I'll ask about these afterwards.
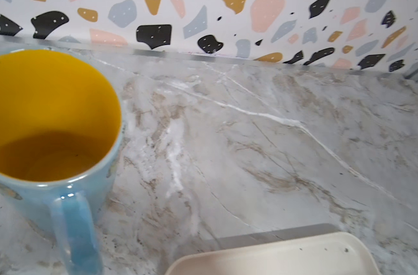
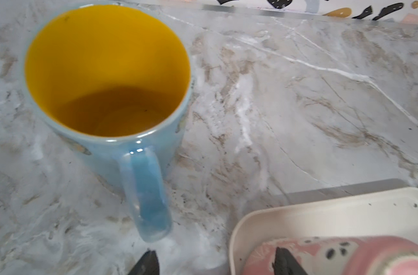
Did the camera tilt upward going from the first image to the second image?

no

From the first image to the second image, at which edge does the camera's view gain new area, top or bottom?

bottom

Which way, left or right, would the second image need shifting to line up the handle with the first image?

left

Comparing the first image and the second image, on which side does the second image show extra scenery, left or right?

left

